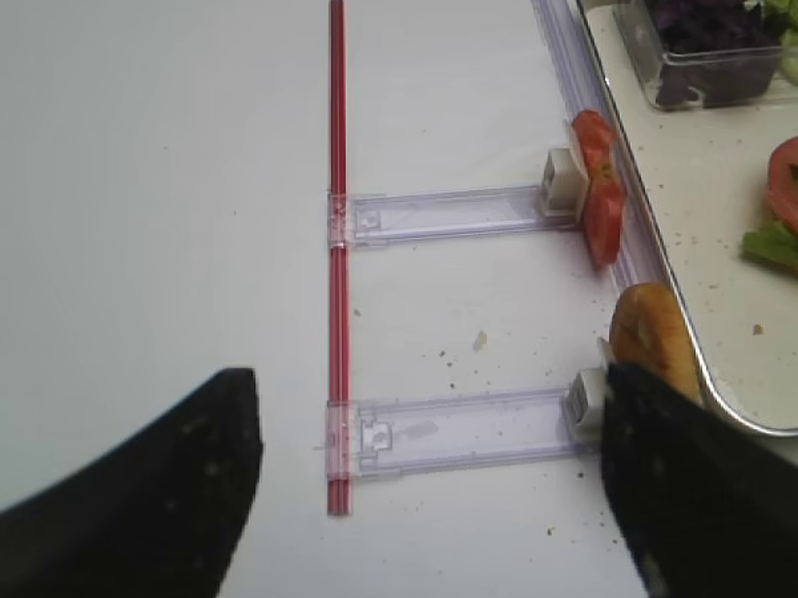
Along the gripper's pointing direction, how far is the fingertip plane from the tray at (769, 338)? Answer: 8.3 in
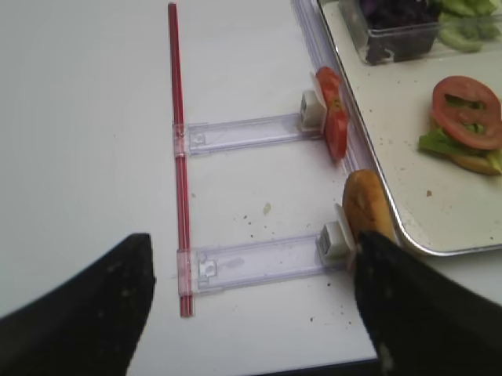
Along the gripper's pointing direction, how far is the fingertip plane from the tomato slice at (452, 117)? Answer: 10.0 in
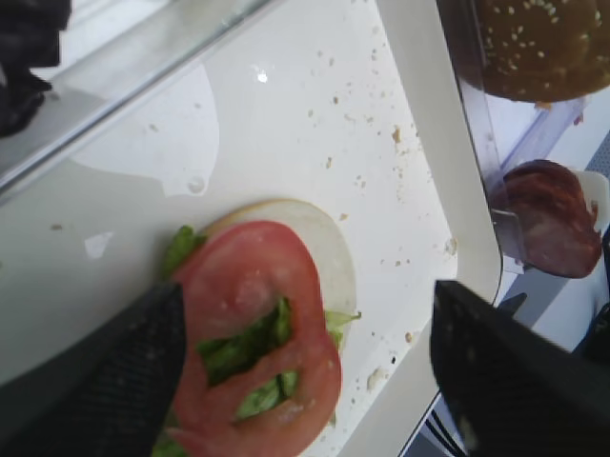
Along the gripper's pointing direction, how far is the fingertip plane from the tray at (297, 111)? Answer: 3.4 in
